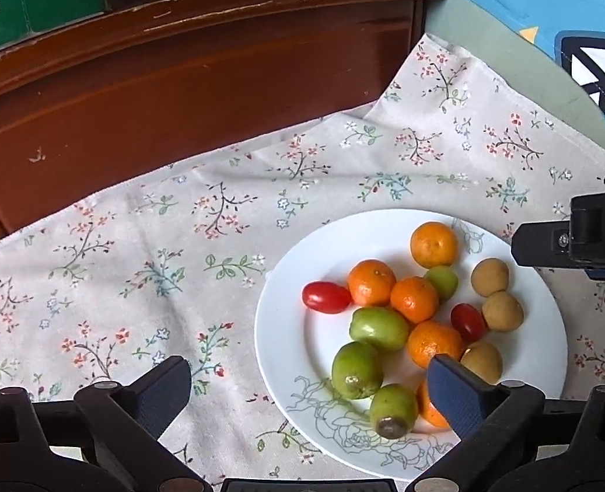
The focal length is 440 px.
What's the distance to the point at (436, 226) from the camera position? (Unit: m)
0.296 m
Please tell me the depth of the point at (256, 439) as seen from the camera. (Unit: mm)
232 mm
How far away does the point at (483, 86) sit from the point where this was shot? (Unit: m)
0.357 m
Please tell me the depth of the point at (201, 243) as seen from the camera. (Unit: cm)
33.5 cm
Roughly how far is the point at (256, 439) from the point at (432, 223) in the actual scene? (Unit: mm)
186 mm
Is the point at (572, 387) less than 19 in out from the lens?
yes
